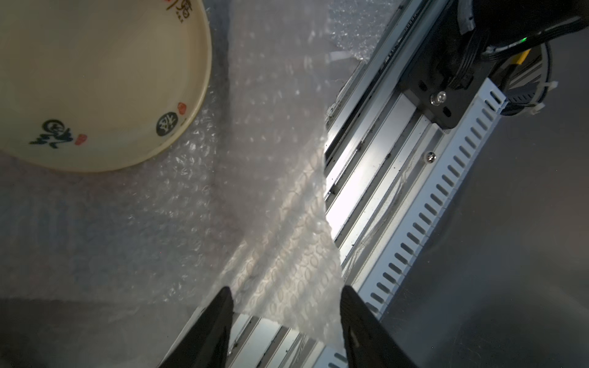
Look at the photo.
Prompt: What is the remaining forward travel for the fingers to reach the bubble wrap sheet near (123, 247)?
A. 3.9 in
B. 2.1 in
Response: B

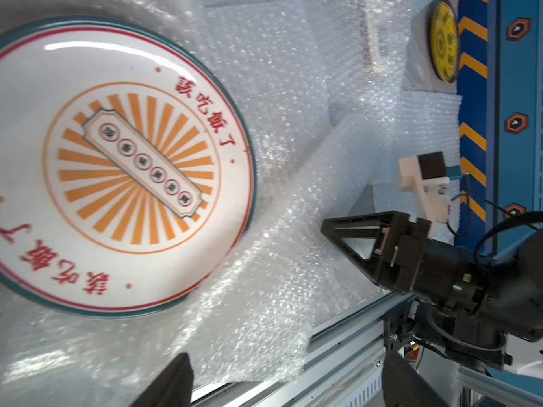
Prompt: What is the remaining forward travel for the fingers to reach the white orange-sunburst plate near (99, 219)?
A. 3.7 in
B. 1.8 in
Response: A

